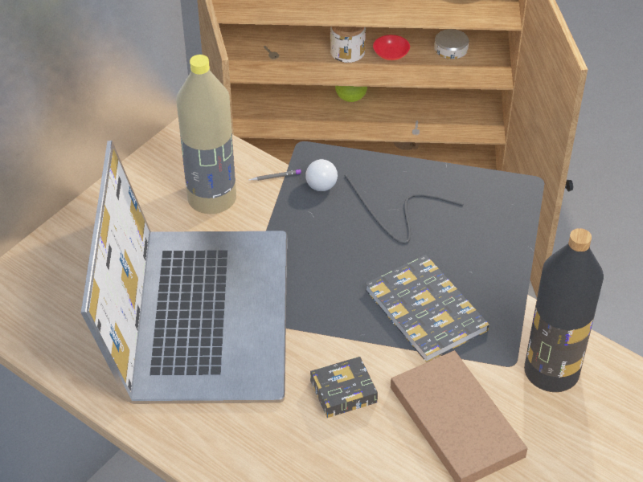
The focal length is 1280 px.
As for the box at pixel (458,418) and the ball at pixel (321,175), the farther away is the ball.
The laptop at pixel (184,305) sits 2.10 meters from the camera.
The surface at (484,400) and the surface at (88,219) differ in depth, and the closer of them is the surface at (484,400).
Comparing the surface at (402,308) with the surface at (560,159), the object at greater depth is the surface at (560,159).
